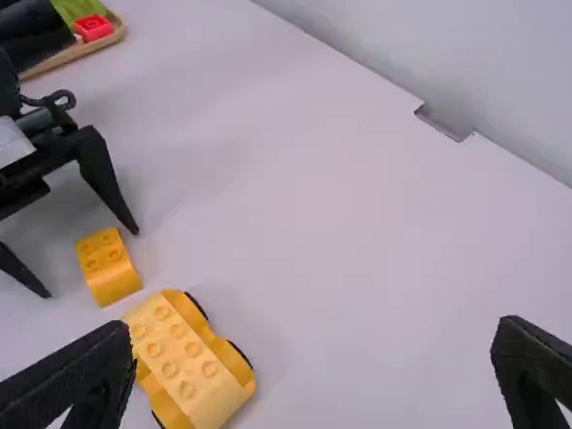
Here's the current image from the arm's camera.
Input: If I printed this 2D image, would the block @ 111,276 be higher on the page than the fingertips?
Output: Yes.
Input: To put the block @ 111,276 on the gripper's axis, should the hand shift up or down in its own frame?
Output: Down.
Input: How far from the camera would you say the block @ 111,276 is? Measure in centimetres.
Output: 27.1 cm.
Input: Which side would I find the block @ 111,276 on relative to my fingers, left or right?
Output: Left.
